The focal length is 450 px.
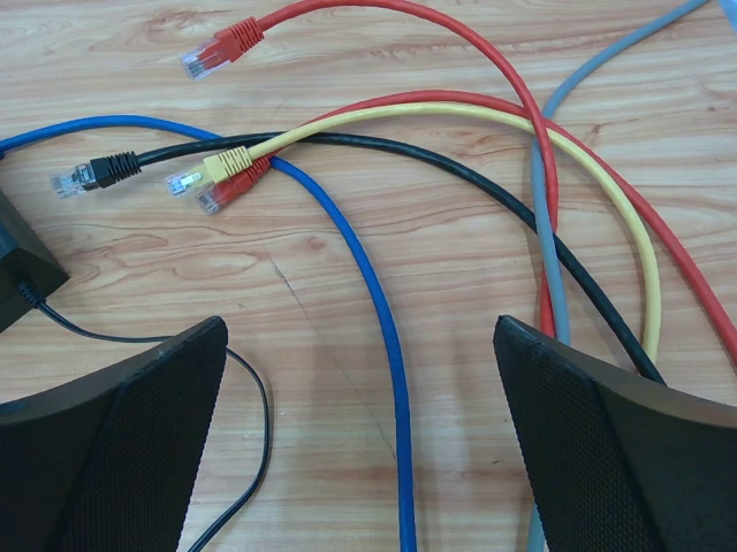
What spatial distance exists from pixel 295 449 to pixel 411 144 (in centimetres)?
17.0

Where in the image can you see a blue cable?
(373, 288)

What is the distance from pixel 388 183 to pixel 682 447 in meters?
0.197

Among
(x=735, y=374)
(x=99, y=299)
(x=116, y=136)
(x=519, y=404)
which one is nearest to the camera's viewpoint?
(x=519, y=404)

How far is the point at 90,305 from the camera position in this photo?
8.81 inches

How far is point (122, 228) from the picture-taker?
242mm

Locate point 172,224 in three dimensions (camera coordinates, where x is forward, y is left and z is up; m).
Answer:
(0.240, 0.103, 0.027)

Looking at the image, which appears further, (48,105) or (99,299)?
(48,105)

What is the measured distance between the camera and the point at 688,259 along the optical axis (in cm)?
20.8

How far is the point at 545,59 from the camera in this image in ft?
0.898

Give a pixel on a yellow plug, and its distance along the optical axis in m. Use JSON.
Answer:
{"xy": [213, 170], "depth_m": 0.225}

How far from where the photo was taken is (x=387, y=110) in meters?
0.242

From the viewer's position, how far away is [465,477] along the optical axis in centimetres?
18.2

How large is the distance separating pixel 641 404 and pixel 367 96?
0.775 ft

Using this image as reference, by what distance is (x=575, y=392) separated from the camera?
0.312 feet

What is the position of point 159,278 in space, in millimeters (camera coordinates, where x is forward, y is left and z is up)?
(228, 104, -2)

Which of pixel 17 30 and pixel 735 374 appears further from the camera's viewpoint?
pixel 17 30

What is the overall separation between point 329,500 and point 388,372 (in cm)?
5.8

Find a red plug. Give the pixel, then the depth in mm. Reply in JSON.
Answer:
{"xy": [219, 48], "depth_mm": 219}

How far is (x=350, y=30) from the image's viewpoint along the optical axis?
0.294 metres

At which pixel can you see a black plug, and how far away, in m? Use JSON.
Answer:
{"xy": [98, 173], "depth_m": 0.225}
